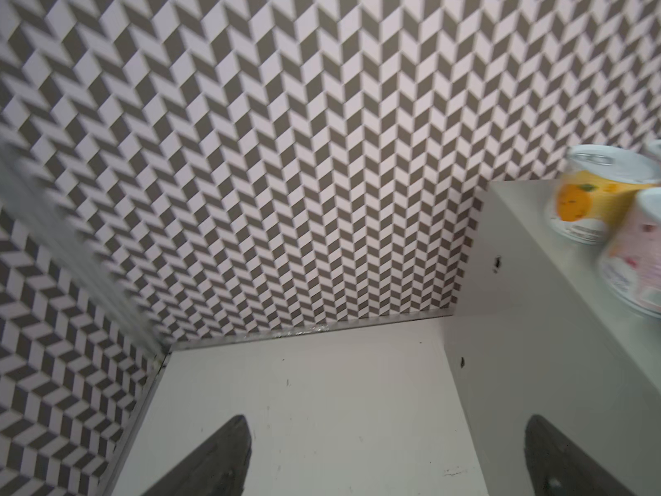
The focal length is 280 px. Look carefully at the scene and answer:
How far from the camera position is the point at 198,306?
24.17 inches

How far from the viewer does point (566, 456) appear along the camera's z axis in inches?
2.21

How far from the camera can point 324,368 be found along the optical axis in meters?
0.548

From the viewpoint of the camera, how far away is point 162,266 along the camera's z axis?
0.555 m

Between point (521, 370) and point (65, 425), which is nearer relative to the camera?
point (521, 370)

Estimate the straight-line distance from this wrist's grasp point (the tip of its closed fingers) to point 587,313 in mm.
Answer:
200

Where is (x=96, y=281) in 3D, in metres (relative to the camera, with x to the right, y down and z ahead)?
(-0.356, 0.054, 0.510)

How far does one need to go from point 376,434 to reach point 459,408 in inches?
6.13

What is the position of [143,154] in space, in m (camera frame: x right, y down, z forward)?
(-0.249, -0.116, 0.451)

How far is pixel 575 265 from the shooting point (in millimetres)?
206

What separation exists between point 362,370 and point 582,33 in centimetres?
60.2

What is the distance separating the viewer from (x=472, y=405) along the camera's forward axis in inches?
15.71

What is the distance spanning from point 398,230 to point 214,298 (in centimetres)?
39.1

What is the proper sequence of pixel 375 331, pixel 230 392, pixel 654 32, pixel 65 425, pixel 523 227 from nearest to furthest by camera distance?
pixel 523 227
pixel 654 32
pixel 65 425
pixel 230 392
pixel 375 331

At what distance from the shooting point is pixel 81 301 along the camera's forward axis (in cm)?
49.3

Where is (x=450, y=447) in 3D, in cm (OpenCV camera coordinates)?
(19.6, 30.6, 40.3)

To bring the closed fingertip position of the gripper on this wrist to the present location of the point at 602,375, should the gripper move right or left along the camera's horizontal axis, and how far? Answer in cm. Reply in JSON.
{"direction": "right", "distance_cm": 18.1}

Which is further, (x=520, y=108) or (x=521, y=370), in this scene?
(x=520, y=108)

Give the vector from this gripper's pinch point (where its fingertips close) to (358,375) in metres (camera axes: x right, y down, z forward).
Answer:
(0.043, 0.179, 0.437)

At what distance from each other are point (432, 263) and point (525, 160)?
24.4 cm

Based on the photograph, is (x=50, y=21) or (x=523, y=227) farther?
(x=50, y=21)

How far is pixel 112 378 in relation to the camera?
20.81 inches

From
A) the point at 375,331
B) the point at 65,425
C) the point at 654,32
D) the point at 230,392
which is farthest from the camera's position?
the point at 375,331

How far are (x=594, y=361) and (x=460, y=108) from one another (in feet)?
1.155

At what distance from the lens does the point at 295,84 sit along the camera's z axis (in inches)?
15.48

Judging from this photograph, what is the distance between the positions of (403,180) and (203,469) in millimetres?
449

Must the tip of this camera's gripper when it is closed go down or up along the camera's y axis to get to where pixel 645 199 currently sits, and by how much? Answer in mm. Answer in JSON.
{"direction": "up", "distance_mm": 94}
